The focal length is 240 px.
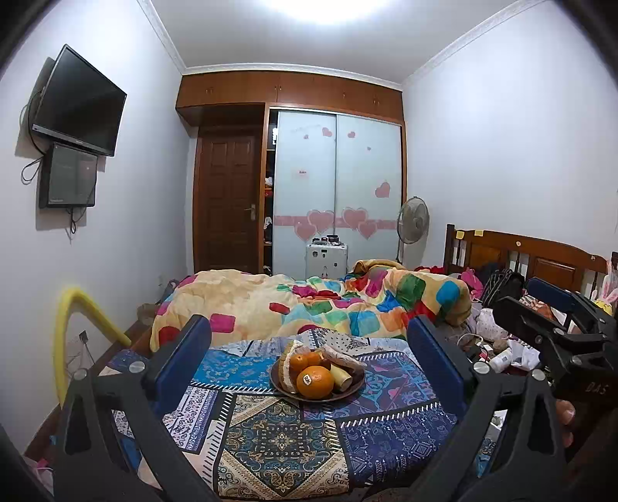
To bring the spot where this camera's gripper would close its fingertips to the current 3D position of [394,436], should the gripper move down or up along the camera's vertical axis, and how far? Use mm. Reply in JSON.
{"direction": "down", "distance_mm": 260}

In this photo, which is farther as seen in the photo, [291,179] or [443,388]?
[291,179]

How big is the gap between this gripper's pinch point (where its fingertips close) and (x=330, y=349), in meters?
0.364

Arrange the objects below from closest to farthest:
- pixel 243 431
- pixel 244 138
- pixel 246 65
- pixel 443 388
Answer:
pixel 443 388 < pixel 243 431 < pixel 246 65 < pixel 244 138

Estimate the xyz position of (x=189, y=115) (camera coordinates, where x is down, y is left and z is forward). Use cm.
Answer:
(-155.4, 139.7, 218.0)

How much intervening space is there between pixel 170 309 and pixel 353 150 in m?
2.240

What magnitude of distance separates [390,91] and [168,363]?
310.1cm

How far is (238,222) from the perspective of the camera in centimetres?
282.4

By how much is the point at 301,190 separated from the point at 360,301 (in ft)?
5.181

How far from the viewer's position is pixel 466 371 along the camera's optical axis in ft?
0.225

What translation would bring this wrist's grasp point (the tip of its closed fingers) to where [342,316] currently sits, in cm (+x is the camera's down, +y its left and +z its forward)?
(21.3, -12.1, 71.9)

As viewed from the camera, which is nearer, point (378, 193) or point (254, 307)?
point (254, 307)

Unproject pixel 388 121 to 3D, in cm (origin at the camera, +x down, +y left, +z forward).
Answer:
(-144.6, -89.3, 231.8)

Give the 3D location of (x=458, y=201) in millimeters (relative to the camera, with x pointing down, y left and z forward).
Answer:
(-384, -1201, 1630)

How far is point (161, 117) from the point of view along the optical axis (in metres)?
1.669

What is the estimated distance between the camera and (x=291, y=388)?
384 millimetres

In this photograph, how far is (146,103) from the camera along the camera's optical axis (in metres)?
1.339

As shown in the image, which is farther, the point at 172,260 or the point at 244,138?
the point at 244,138

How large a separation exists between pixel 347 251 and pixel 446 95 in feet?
5.722

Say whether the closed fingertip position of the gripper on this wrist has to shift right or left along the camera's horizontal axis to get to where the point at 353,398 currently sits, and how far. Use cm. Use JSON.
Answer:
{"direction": "right", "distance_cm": 8.3}

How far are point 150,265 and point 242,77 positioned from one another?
2.138 meters

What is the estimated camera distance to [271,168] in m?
2.321

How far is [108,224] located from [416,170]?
2755mm

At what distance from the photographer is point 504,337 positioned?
0.748m

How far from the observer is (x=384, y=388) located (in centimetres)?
40.6

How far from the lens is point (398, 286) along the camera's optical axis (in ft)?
3.299

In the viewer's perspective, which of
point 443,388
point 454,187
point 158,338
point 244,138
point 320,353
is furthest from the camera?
point 244,138
